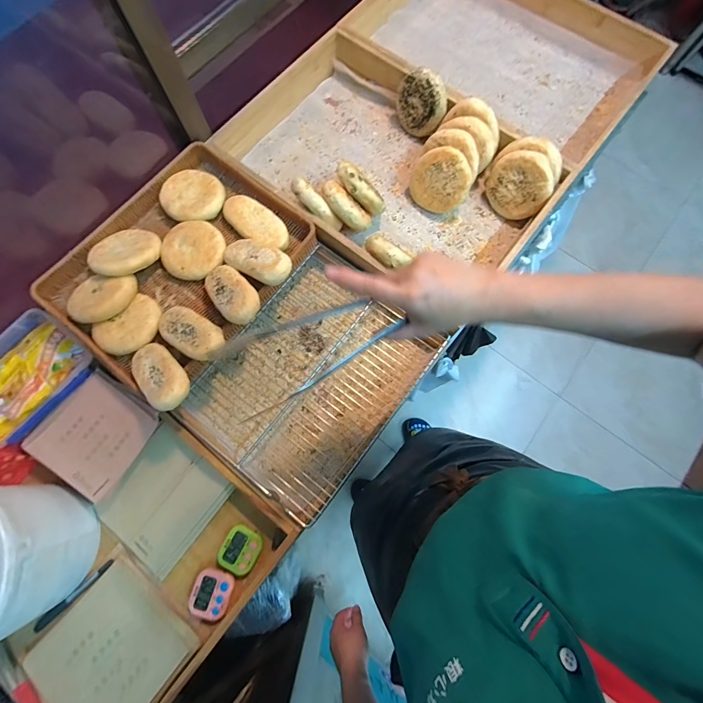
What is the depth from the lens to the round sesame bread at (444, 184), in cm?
66.2
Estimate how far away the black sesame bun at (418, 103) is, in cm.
70.7
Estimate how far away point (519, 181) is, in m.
0.647
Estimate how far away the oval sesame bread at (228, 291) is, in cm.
55.7
